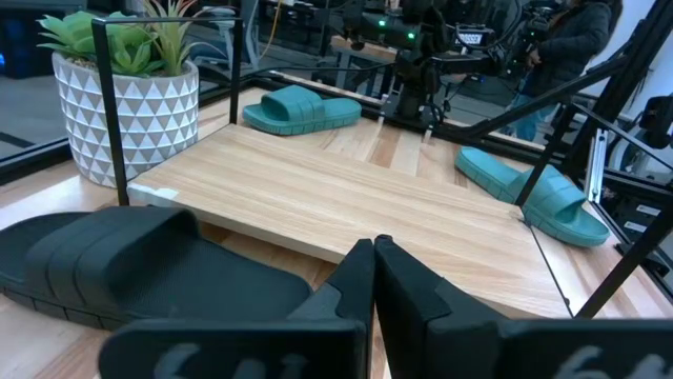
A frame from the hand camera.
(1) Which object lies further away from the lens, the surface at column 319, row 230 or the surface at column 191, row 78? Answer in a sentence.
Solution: The surface at column 191, row 78 is more distant.
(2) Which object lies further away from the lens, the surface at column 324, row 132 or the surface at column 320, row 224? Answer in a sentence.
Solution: The surface at column 324, row 132 is more distant.
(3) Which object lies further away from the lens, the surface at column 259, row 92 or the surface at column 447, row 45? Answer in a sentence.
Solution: The surface at column 259, row 92 is more distant.
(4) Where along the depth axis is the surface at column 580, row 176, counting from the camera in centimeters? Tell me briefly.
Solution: About 70.7 cm.
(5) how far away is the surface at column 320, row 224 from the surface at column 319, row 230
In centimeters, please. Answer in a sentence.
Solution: That's roughly 0.8 cm.
